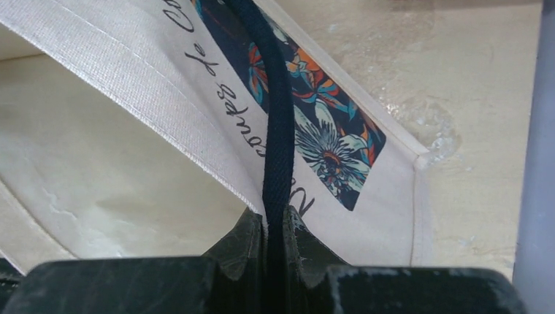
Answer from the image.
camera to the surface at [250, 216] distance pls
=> 117 mm.
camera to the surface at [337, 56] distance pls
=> 366 mm.
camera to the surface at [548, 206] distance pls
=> 344 mm.
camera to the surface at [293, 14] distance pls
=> 368 mm.
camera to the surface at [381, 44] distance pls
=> 357 mm.
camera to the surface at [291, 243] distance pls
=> 95 mm.
